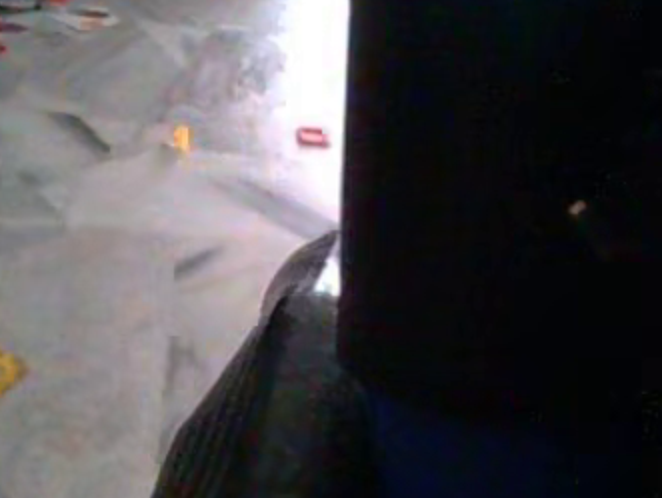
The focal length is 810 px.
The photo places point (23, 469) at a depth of 101.6 cm.
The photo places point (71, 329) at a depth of 122.0 cm.
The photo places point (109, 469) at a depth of 102.9 cm.
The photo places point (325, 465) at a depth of 5.8 cm.
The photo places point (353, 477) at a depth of 5.9 cm.
